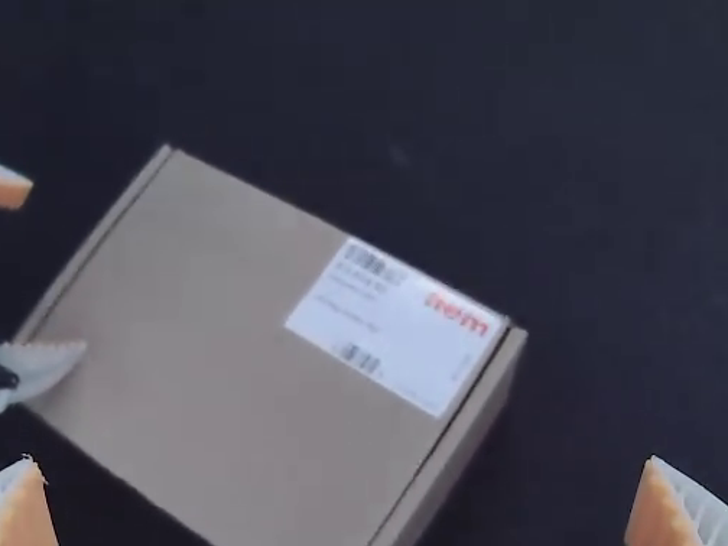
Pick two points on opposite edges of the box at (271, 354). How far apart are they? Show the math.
Actual span ~ 12.4 cm
Edges: (167, 511), (350, 237)
Span in the image = sqrt((350 - 167)**2 + (511 - 237)**2) = 329 px
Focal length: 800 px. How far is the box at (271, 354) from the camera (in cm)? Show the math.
Distance from the camera = focal length * actual span / span in the image = 800 * 12.4 / 329 = 30.2 cm
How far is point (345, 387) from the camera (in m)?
0.283
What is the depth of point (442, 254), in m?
0.409
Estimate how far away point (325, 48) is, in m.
0.476
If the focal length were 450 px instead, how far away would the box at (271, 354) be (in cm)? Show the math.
Distance from the camera = focal length * actual span / span in the image = 450 * 12.4 / 329 = 17.0 cm
